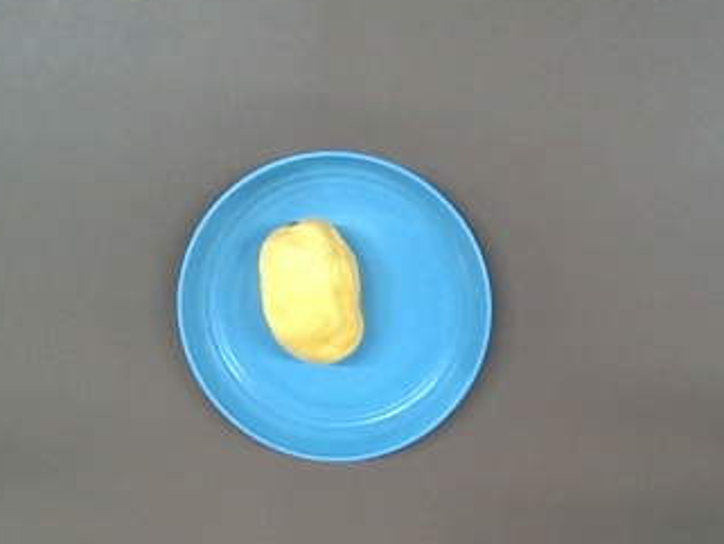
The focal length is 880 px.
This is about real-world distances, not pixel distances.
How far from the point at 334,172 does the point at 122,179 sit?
13.7cm

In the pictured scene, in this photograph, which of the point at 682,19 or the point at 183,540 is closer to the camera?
the point at 682,19

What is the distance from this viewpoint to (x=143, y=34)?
564 millimetres

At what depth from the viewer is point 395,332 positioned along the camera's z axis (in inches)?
22.46

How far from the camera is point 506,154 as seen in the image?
558 millimetres

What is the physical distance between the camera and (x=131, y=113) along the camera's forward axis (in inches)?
22.47

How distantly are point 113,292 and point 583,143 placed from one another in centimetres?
31.8

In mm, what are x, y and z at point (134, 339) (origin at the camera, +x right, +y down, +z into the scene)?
(-151, 46, 588)

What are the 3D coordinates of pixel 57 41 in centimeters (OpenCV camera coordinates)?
(-18.8, -14.1, 56.8)

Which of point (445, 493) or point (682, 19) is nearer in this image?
point (682, 19)

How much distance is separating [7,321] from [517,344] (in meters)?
0.339

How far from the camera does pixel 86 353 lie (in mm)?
591

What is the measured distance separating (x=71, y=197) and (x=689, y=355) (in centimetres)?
41.6

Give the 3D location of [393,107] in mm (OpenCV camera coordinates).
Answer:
(20, -101, 559)

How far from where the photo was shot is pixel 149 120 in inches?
22.45

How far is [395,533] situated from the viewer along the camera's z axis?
0.591 meters

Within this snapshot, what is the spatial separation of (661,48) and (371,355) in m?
0.264

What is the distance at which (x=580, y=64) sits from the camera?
1.800 feet

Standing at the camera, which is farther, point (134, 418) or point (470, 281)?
point (134, 418)

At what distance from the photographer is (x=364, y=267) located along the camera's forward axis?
1.863ft

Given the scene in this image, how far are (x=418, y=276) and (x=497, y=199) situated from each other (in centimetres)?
7.0
